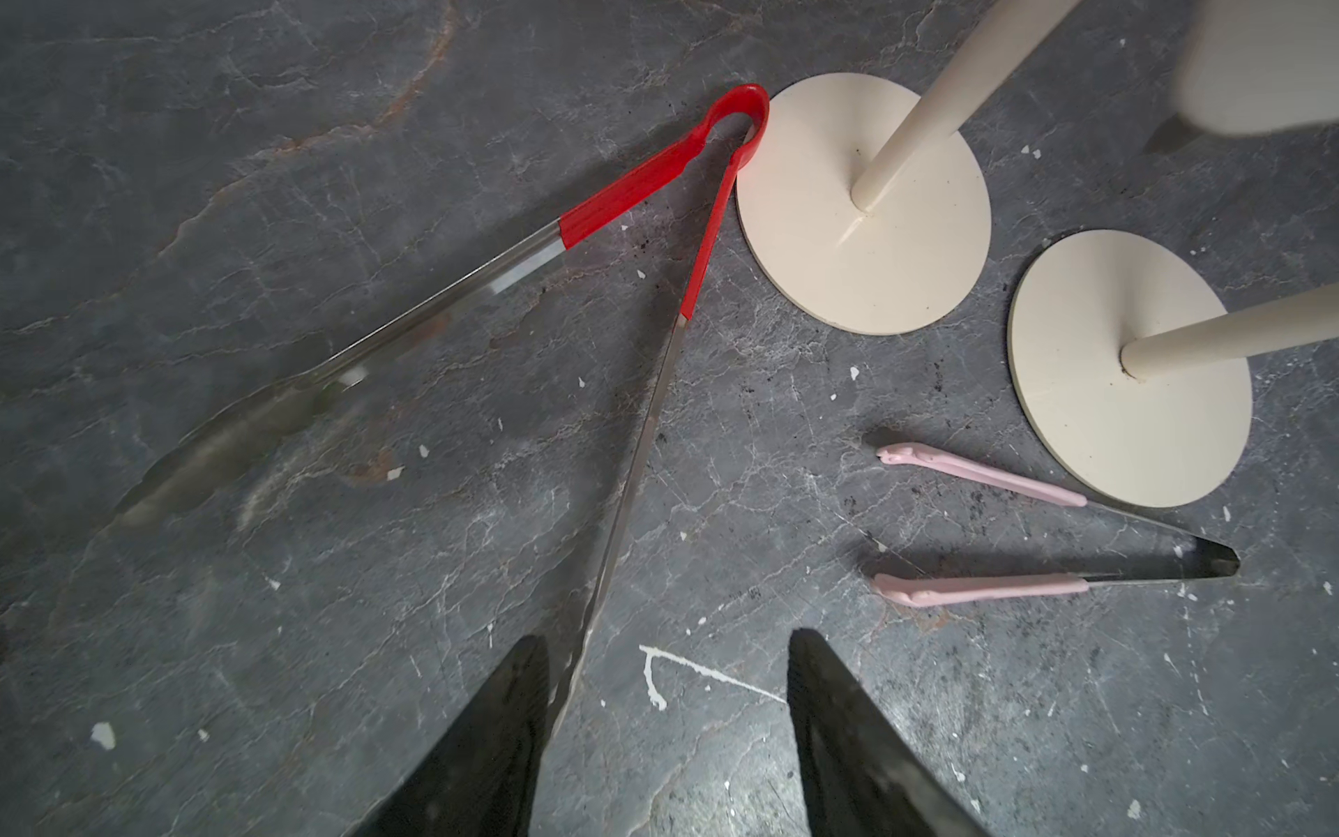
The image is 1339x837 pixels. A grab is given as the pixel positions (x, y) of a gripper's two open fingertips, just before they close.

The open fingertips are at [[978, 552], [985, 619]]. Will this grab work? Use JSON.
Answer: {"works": true}

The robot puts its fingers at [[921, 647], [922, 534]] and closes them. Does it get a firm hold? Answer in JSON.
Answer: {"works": true}

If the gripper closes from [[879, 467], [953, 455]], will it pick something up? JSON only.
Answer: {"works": false, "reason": "finger_hits_object"}

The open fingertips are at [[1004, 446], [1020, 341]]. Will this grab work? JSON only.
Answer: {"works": false, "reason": "misses"}

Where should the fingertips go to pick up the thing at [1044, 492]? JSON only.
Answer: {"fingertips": [[978, 509], [984, 448]]}

